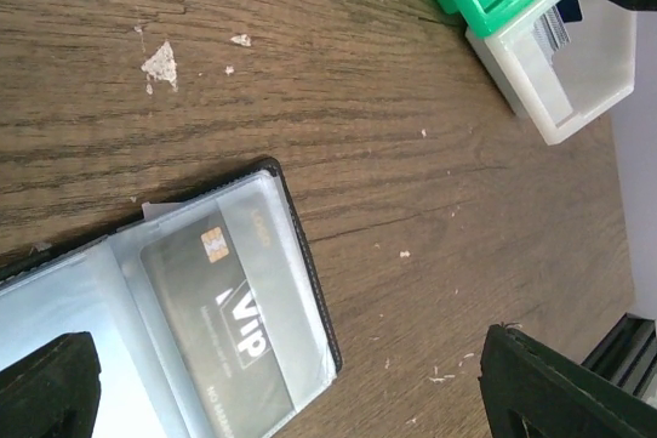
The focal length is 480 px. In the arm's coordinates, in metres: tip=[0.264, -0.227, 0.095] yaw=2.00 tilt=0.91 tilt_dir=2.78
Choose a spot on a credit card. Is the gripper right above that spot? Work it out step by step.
Credit card: at (194, 269)
Going straight down, the gripper lands at: (128, 324)
Error right in the image ≈ 0.022 m
Error up in the image ≈ 0.016 m
Image right, in the arm's axes = (cos(yaw), sin(yaw)) = (cos(2.00), sin(2.00)) = (-0.416, 0.909)
Image up, in the arm's axes = (-sin(yaw), cos(yaw)) = (-0.909, -0.416)
Move = error right × image right + error up × image up = 0.022 × (-0.416, 0.909) + 0.016 × (-0.909, -0.416) = (-0.024, 0.013) m
Goal = tip + move = (0.264, -0.227) + (-0.024, 0.013) = (0.240, -0.214) m
Distance to move = √((-0.024)² + 0.013²) = 0.027 m
Lined up (within 0.02 m)? 0.027 ≥ 0.02, so no
